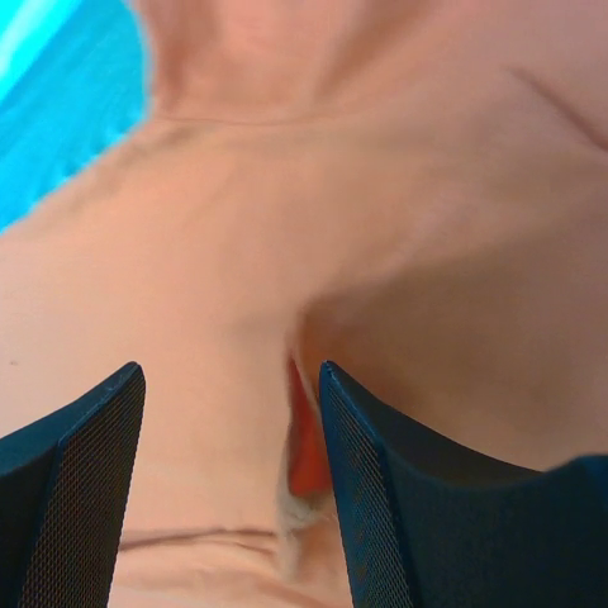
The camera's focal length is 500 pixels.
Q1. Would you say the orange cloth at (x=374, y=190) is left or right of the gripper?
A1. Right.

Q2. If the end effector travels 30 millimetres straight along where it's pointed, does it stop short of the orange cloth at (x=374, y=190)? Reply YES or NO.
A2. YES.

